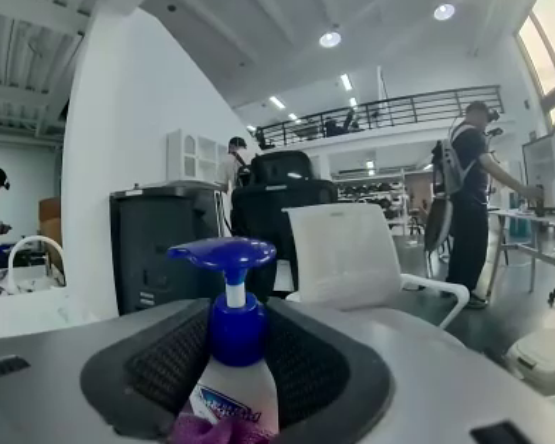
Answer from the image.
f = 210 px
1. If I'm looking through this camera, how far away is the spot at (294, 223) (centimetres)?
The depth is 83 centimetres.
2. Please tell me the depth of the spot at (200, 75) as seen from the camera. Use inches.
I'd estimate 108 inches.
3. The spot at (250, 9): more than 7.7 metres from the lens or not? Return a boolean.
False
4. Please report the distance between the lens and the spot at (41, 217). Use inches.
Around 50 inches.
